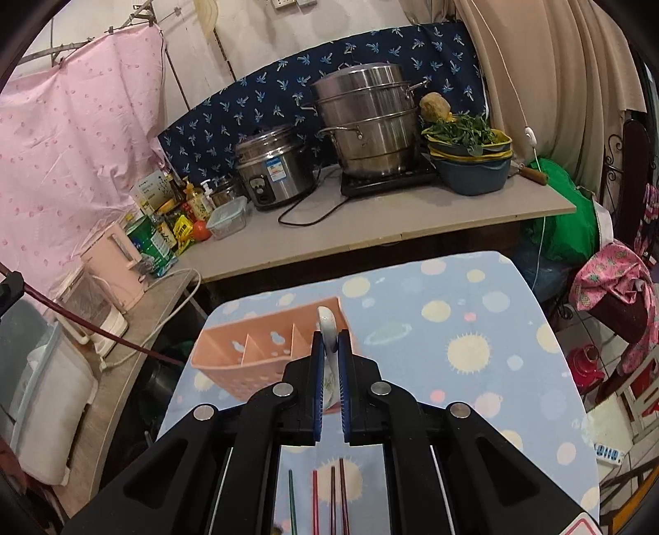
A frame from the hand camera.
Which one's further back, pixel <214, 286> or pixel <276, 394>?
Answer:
Pixel <214, 286>
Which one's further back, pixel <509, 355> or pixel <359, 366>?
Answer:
Pixel <509, 355>
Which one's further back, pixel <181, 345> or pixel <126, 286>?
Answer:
Pixel <181, 345>
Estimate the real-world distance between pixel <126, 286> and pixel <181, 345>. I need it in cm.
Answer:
26.9 centimeters
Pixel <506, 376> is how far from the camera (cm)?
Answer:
25.6 centimeters
